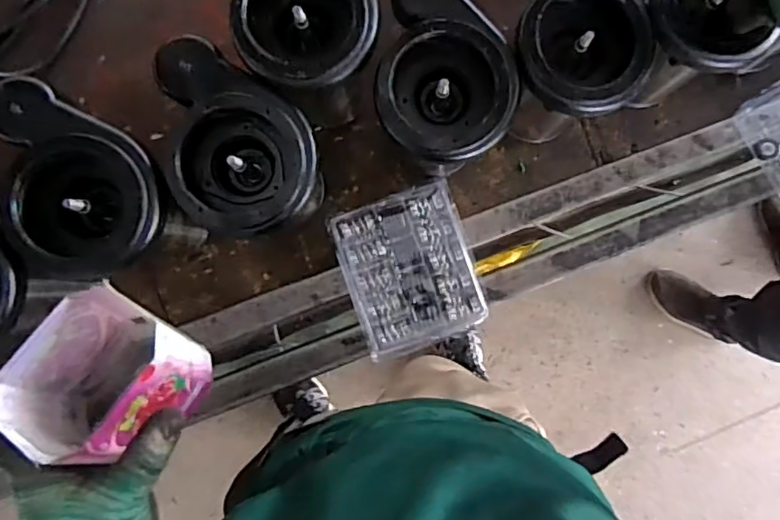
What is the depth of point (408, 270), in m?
0.636
